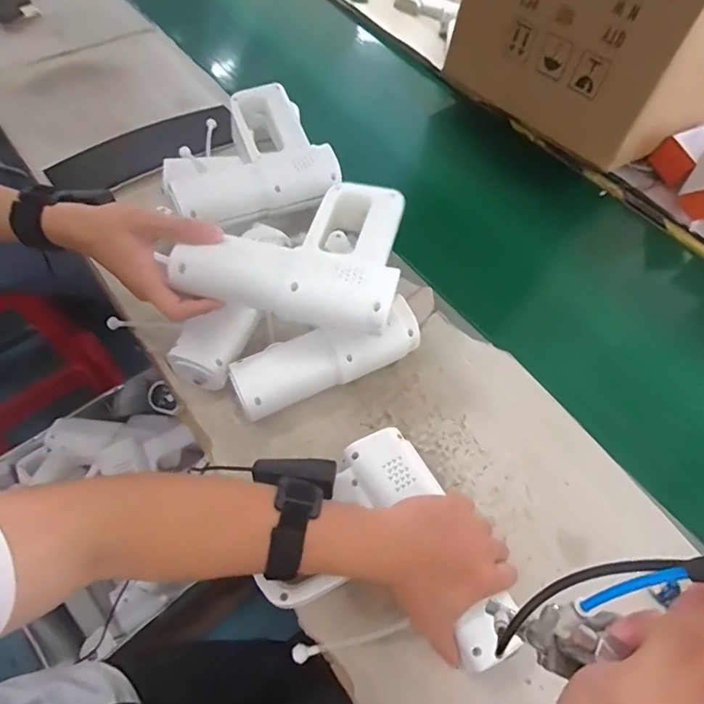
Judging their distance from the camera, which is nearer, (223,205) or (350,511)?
(350,511)

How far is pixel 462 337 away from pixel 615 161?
400 mm

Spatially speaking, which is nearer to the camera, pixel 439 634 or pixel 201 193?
pixel 439 634

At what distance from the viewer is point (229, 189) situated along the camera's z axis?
0.598m

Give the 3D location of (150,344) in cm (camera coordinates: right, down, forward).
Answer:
(-24.0, -0.9, 58.4)

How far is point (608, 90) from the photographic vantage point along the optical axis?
2.318ft

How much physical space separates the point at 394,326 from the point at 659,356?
675mm

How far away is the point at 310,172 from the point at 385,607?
492mm

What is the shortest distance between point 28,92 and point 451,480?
92.1 centimetres

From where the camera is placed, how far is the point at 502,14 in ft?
2.509

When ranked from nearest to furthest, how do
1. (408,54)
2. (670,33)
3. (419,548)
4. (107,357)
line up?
(419,548)
(670,33)
(408,54)
(107,357)

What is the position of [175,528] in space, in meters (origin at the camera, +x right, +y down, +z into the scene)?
(-0.125, 0.125, 0.347)

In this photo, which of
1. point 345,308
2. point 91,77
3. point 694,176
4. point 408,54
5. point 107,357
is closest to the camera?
point 345,308

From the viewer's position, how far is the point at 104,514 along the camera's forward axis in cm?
33.6

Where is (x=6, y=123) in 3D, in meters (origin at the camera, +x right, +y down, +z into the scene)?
(-0.539, -0.357, 0.765)

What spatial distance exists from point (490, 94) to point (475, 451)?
663 mm

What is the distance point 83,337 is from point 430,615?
1010 millimetres

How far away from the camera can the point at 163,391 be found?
874mm

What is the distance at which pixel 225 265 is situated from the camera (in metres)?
0.465

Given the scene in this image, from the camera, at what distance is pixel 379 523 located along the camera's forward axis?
0.387 metres

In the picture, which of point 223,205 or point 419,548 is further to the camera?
point 223,205

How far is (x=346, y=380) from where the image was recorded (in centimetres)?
54.2

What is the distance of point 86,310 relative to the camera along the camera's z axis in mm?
1029
